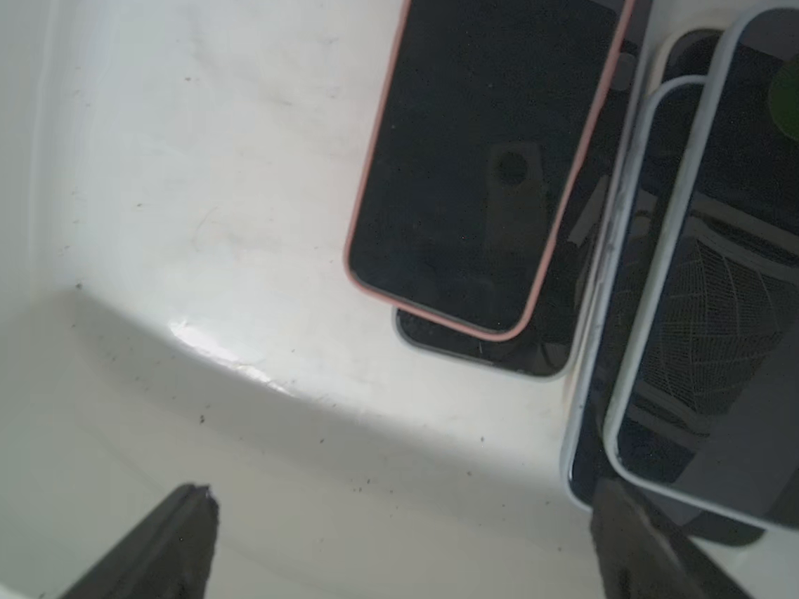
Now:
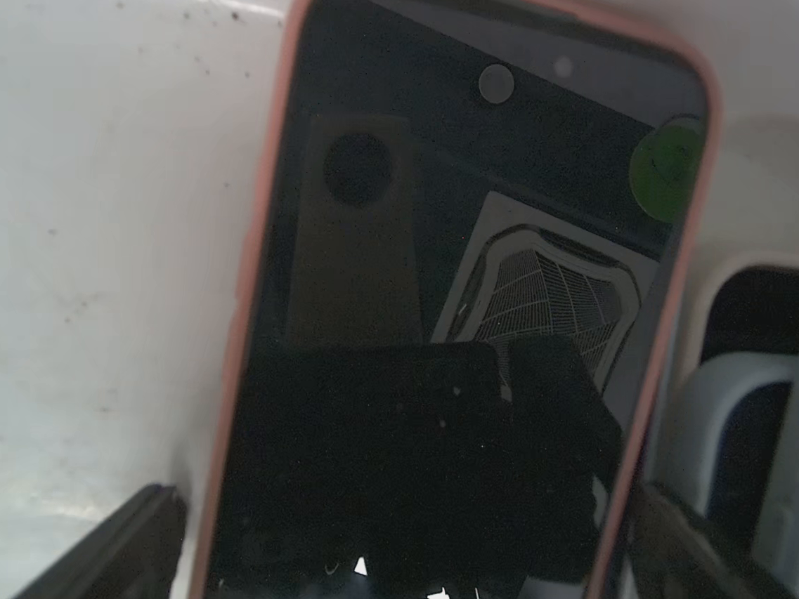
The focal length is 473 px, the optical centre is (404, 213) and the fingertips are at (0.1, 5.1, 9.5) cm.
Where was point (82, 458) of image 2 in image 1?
[321, 120]
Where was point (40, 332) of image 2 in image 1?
[310, 54]
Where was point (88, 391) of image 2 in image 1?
[327, 86]
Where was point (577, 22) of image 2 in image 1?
out of view
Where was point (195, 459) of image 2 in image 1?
[370, 119]
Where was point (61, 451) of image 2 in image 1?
[312, 115]
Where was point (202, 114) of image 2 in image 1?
out of view
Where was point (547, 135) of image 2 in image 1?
out of view
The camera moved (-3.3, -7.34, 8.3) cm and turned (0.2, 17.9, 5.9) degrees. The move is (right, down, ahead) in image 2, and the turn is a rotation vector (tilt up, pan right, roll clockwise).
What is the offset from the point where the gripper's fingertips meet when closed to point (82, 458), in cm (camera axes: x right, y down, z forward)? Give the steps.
Same point in image 1: (321, 120)
Lens distortion: small, but non-square pixels can throw off triangulation
Depth ≈ 9.3 cm
Right of the camera ≈ -6.4 cm
Down from the camera ≈ 4.5 cm
From the fingertips = (right, down, depth) - fingertips = (-6.4, 4.5, 9.3) - (0.1, 5.1, 9.5) = (-6.5, -0.6, -0.2) cm
If I closed now, would that point be between the fingertips? no
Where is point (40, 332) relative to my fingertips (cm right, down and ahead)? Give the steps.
Same point in image 1: (310, 54)
Lens distortion: small, but non-square pixels can throw off triangulation
Depth ≈ 8.8 cm
Right of the camera ≈ -6.8 cm
Down from the camera ≈ 2.0 cm
From the fingertips = (right, down, depth) - fingertips = (-6.8, 2.0, 8.8) - (0.1, 5.1, 9.5) = (-6.9, -3.1, -0.7) cm
If I closed now, would that point be between the fingertips? no
